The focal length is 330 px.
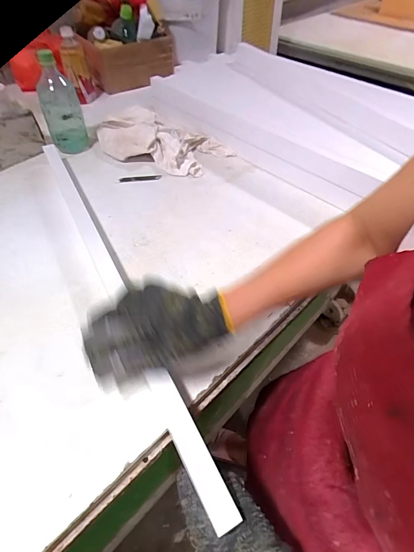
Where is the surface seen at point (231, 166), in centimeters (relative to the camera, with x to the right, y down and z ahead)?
(6.0, -26.4, 79.6)

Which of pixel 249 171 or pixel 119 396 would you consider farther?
pixel 249 171

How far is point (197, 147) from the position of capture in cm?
83.7

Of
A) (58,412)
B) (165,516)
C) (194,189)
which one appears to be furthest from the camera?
(165,516)

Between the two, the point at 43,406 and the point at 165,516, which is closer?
the point at 43,406

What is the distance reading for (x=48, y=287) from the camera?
1.823ft

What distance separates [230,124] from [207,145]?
7.6 centimetres

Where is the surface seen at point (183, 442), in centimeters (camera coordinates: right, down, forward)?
(-2.6, 18.3, 36.4)

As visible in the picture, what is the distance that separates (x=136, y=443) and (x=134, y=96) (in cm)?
111.4

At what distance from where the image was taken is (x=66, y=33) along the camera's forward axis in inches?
40.85

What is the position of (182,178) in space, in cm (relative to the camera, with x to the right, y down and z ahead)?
(-5.7, -22.4, 75.8)

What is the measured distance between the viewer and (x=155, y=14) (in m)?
1.28

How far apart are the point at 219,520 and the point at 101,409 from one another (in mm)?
189

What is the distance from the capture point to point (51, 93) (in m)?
0.80

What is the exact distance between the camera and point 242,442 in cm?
109.9

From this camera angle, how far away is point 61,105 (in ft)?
2.70

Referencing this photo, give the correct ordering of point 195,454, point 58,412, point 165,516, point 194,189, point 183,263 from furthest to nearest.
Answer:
point 165,516
point 194,189
point 183,263
point 58,412
point 195,454

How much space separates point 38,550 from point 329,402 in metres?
0.33

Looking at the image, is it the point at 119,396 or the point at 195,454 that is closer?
the point at 195,454

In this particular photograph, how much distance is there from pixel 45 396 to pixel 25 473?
0.09 metres

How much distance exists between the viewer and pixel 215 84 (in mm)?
1005

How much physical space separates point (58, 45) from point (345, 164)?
97.5cm

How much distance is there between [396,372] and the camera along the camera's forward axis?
15.6 cm
